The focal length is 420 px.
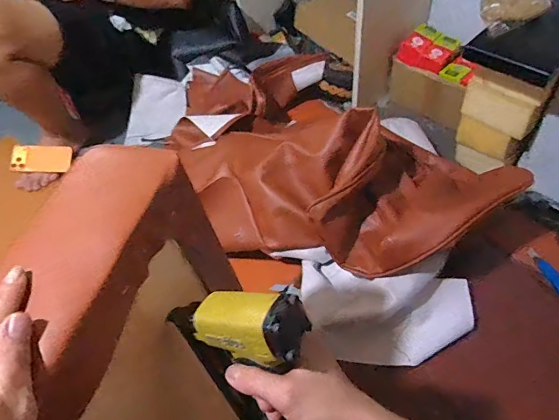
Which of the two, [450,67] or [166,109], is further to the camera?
[166,109]

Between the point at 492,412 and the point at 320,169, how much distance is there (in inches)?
21.77

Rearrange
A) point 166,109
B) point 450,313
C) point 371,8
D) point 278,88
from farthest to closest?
point 166,109 > point 278,88 > point 371,8 > point 450,313

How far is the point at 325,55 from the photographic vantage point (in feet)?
3.99

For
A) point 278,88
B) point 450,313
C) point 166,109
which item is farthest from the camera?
point 166,109

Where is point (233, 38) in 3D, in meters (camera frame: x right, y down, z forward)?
(-0.140, -0.522, 1.289)

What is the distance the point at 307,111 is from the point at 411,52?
31.7cm

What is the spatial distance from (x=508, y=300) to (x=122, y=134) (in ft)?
3.60

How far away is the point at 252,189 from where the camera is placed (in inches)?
34.34

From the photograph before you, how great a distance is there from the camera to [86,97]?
119.4 centimetres

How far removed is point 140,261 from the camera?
0.36 meters

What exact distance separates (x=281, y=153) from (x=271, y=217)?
133 millimetres

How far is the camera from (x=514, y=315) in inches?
31.64

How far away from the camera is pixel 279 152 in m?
0.85

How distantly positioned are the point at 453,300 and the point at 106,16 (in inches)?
43.41

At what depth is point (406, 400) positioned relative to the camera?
2.502 feet

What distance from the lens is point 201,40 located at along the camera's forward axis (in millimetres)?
1266

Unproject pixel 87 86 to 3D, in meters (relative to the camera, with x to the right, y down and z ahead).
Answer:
(-0.536, -0.344, 1.188)

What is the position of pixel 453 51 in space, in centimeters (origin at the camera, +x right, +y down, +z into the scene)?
(42.9, -38.8, 102.5)

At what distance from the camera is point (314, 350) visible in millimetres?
372

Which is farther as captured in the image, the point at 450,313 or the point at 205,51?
the point at 205,51

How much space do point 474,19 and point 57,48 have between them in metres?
1.01

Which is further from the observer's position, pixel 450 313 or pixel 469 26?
pixel 469 26
